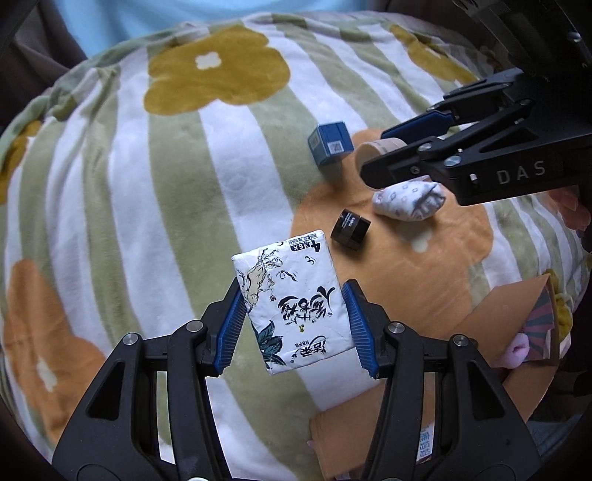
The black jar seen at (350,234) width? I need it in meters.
Around 0.033 m across.
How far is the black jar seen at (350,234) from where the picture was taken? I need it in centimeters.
22.1 cm from the camera.
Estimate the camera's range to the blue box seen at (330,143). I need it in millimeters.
Close to 227 mm.
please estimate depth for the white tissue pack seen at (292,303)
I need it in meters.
The white tissue pack seen at (292,303) sits about 0.096 m away.
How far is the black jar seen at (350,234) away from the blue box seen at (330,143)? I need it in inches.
Straight line: 3.8 in.
